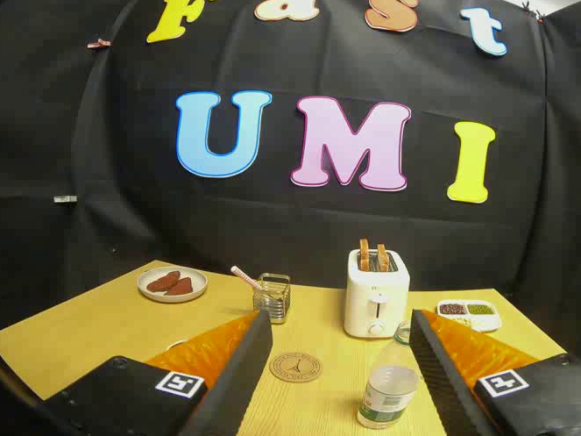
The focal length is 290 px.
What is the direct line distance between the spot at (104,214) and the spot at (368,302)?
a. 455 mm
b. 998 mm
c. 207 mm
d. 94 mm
b.
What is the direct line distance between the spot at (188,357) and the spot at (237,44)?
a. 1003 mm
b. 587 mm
a.
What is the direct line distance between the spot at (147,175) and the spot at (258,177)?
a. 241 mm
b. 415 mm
b.
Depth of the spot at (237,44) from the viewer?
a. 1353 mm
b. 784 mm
b.
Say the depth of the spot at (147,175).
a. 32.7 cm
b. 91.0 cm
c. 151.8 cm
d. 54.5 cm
b.
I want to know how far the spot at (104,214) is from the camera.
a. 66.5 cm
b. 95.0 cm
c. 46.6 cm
b.
